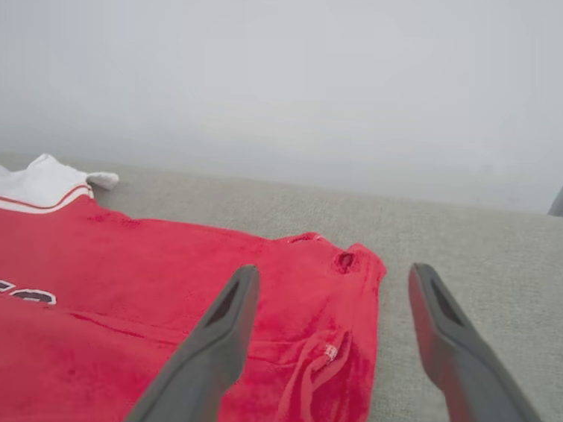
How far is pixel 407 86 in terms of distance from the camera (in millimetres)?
433

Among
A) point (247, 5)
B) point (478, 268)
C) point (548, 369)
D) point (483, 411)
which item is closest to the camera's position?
point (483, 411)

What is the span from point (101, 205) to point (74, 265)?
87mm

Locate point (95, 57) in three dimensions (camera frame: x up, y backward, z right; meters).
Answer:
(0.205, -0.516, -0.248)

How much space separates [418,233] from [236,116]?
12.28 inches

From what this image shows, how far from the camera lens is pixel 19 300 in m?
0.271

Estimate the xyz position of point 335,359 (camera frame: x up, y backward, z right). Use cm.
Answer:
(-8.7, -21.4, 3.1)

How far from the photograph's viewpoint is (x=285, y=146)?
0.534 metres

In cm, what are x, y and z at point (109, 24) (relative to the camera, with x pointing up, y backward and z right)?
(23.4, -47.9, -21.3)

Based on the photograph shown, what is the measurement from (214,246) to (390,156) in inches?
11.90

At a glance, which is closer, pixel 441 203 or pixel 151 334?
pixel 151 334

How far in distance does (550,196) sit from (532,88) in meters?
0.172

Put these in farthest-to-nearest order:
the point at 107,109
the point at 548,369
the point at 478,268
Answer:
the point at 107,109, the point at 478,268, the point at 548,369

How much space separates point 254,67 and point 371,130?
0.171 metres

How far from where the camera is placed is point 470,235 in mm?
320

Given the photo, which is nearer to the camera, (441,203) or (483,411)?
(483,411)

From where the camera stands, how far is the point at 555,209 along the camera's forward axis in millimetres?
497

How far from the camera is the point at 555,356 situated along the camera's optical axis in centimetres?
22.8

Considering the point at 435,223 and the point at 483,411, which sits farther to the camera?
the point at 435,223

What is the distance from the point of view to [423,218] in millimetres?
340

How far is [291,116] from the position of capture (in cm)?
50.1

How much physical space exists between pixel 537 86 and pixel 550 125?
2.27 inches

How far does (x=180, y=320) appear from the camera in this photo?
10.22 inches
